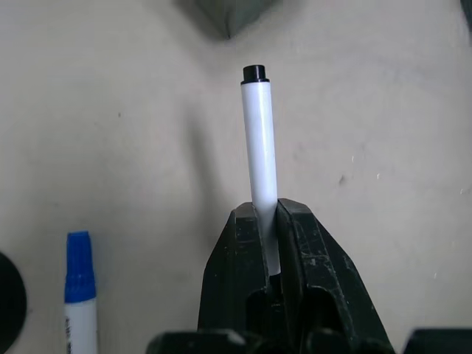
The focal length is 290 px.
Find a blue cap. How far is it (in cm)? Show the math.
Pixel: (81, 289)
Edge pixels: (80, 231), (80, 302)
Apparent size = 302 - 231 = 71 px
Physical size ≈ 3.1 cm
Depth = focal length * physical size / apparent size = 290 * 3.1 / 71 = 12.7 cm
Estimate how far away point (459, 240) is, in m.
0.13
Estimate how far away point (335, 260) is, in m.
0.07
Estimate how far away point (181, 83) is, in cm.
14.2
